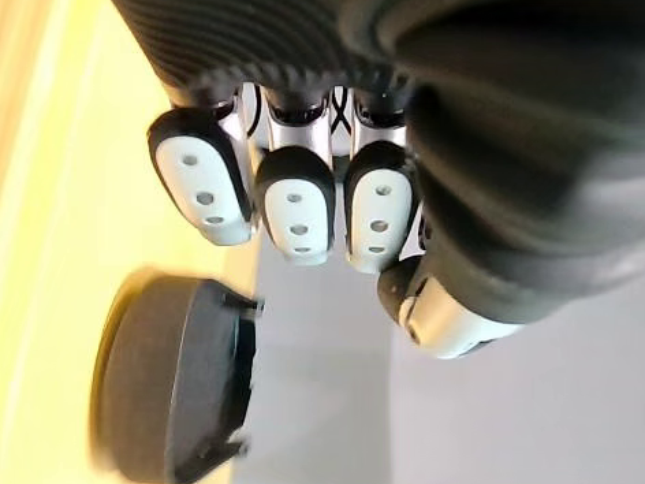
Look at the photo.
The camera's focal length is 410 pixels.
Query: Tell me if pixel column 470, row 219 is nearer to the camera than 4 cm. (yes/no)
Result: no
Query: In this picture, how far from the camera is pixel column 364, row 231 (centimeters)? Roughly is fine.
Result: It's roughly 11 cm from the lens.
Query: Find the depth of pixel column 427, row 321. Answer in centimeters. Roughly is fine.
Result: Around 10 cm.
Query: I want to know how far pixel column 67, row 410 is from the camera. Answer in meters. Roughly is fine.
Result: Around 0.20 m.
